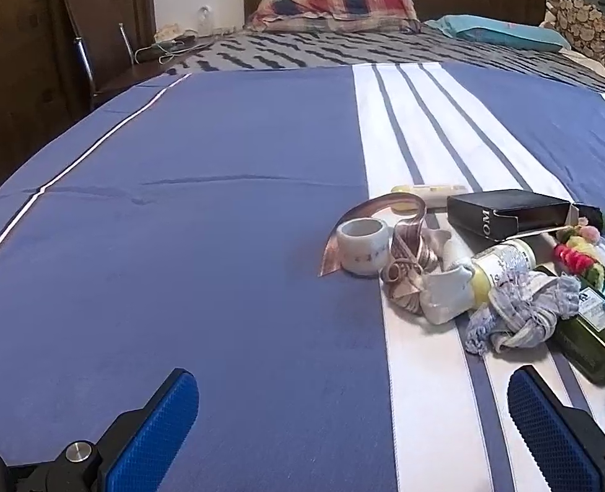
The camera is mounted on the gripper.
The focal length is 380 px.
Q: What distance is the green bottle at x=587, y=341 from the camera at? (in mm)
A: 156 mm
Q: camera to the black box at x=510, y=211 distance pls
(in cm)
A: 22.2 cm
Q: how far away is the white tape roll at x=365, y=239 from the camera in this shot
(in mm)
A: 234 mm
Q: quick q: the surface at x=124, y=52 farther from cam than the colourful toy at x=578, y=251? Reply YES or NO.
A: YES
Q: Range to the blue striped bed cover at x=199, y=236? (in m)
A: 0.297 m
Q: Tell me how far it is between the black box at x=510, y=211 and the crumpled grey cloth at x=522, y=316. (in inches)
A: 3.2 in
